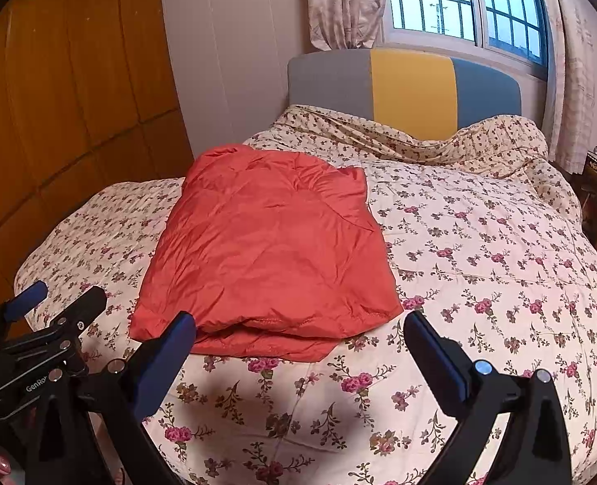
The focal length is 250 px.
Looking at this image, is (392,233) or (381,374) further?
(392,233)

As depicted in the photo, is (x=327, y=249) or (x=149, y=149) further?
(x=149, y=149)

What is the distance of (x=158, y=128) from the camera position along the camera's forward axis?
1.381m

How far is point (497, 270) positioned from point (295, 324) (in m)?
0.341

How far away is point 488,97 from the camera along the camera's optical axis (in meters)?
0.752

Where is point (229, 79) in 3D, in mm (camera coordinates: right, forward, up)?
(-454, 1351, 1068)

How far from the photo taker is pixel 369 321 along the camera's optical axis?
10.10 inches

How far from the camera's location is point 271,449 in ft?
0.576

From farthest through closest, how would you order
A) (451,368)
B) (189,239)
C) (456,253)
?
1. (456,253)
2. (189,239)
3. (451,368)

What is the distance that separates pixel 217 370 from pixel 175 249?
154 mm

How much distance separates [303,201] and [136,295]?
307 millimetres

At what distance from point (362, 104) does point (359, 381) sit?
1069mm

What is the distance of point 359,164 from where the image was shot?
747 mm

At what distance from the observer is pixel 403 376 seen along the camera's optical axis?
0.731 ft

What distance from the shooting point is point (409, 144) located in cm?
89.6

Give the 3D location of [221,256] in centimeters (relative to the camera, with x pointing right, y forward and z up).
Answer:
(-8.3, 26.2, -1.5)

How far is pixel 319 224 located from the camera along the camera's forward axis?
315mm

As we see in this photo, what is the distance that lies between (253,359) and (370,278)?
163 millimetres

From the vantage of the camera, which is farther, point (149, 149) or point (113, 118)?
point (149, 149)

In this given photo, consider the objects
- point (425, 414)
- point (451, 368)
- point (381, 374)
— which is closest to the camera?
point (451, 368)

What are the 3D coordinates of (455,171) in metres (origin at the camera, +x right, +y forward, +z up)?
(0.531, 0.709, 0.240)

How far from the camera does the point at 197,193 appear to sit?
0.355m

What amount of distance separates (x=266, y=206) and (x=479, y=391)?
0.994 ft
